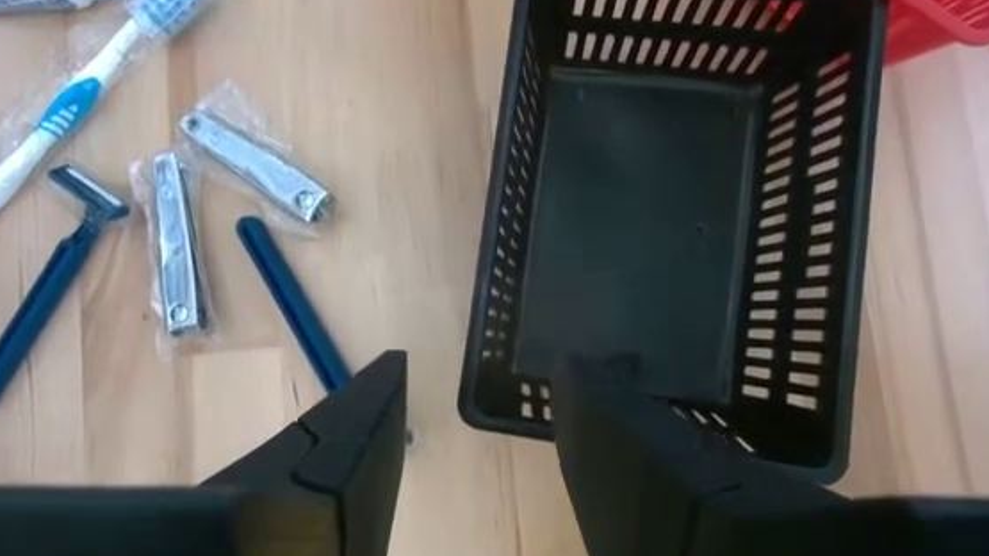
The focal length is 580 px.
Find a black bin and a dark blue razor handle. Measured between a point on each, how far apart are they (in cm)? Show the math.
Black bin: at (674, 200), depth ≈ 22.9 cm
Dark blue razor handle: at (289, 298), depth ≈ 23.6 cm
Gap in the image plane ≈ 15.9 cm
Depth gap = 23.6 − 22.9 = 0.7 cm
Total distance = √(gap in the image plane² + depth gap²) = √(15.9² + 0.7²) = 15.9 cm
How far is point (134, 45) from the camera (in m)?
0.260
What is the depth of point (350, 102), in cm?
24.9
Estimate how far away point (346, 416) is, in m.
0.076
